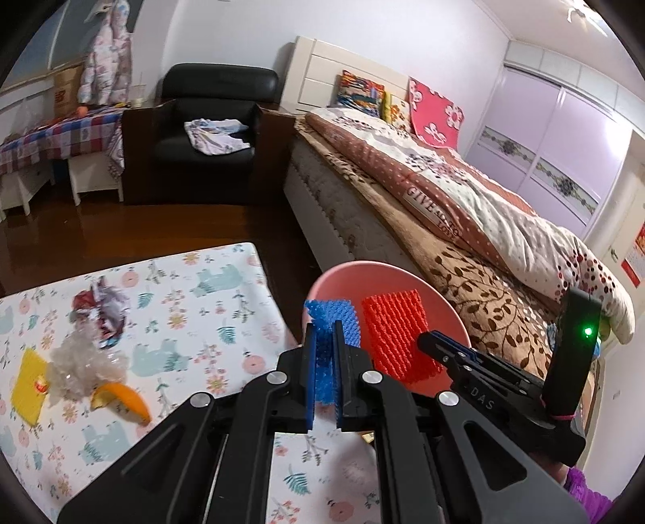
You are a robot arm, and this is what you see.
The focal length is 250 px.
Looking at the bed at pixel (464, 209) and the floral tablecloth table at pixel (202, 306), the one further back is the bed.
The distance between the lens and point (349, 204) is 75.7 centimeters.
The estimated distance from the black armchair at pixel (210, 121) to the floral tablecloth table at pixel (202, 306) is 133.8 centimeters.
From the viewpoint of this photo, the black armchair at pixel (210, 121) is 113.2 centimeters away.
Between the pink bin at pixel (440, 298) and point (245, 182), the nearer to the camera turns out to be the pink bin at pixel (440, 298).
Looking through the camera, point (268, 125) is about 105.4 centimeters away.
